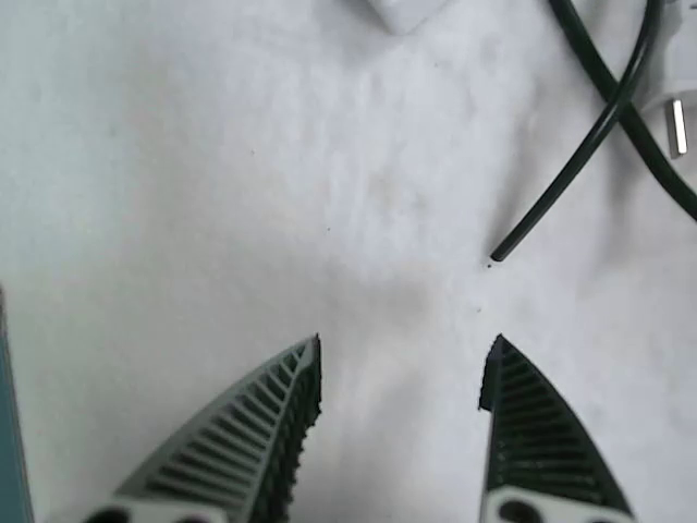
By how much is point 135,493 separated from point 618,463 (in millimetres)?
127

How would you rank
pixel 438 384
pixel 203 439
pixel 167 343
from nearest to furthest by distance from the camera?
pixel 203 439
pixel 438 384
pixel 167 343

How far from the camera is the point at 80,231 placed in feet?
0.597

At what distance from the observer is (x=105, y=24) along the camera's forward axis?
178 millimetres

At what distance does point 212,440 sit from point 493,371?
6.1 cm

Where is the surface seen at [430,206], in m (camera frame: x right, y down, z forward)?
(0.025, -0.017, 0.151)

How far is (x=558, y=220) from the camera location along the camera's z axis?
142 mm

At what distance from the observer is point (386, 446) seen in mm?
155

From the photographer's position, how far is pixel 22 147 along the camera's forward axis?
0.617ft

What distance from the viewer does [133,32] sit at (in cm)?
17.5

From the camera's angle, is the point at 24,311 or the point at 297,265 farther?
the point at 24,311

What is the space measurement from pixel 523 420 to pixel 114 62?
17.6cm

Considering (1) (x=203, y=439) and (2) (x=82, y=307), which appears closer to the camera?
(1) (x=203, y=439)

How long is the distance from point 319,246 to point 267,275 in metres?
0.021

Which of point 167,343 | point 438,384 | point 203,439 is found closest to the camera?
point 203,439

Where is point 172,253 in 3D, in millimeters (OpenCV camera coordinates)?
(-62, -3, 173)

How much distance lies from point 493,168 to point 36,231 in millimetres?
167

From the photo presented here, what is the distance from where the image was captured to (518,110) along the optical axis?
0.144 m

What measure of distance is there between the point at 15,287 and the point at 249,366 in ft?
0.332

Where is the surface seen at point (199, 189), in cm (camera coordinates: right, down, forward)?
(-5.2, -2.5, 17.0)

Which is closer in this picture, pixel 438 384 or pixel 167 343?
pixel 438 384

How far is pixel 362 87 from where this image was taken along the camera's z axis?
15.5cm

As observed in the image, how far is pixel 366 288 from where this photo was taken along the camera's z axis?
156 millimetres
